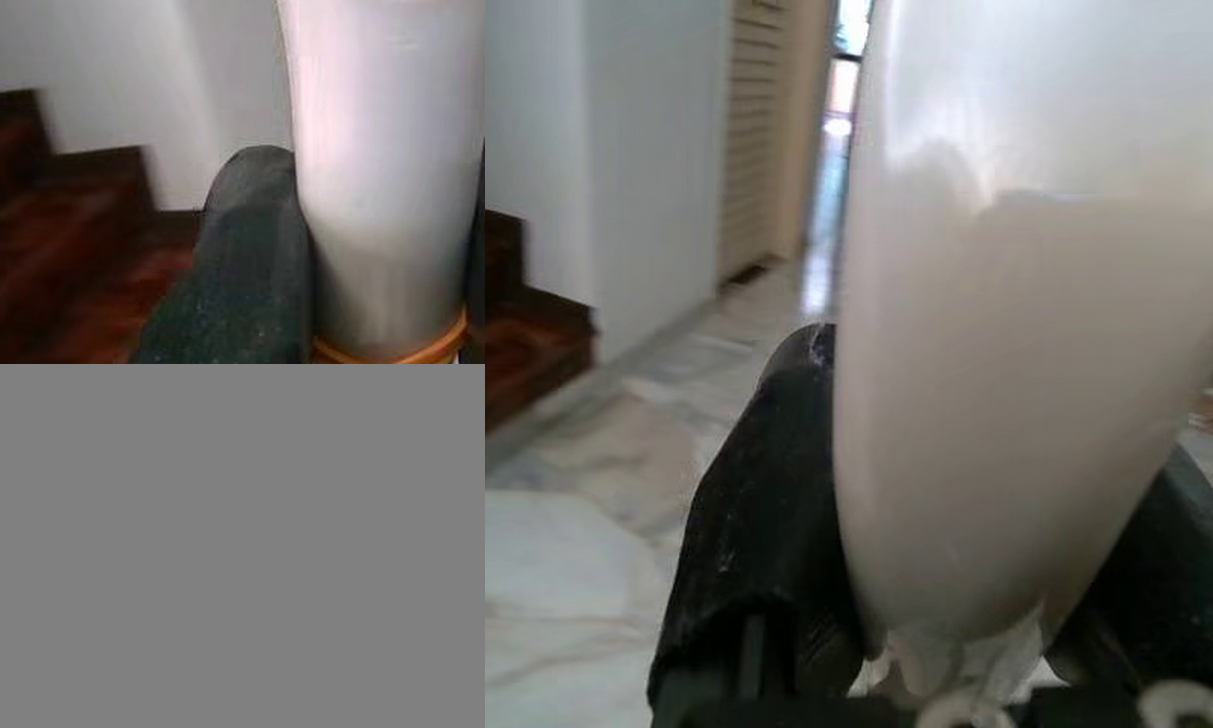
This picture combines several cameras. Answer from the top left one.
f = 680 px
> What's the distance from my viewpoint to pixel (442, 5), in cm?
about 5.8 cm
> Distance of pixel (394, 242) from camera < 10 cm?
yes
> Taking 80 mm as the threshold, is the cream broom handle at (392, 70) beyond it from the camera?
no
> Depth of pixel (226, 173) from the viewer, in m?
about 0.097 m
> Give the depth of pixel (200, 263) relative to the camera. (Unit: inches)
about 2.9 in
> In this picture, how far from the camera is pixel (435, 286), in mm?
about 75 mm
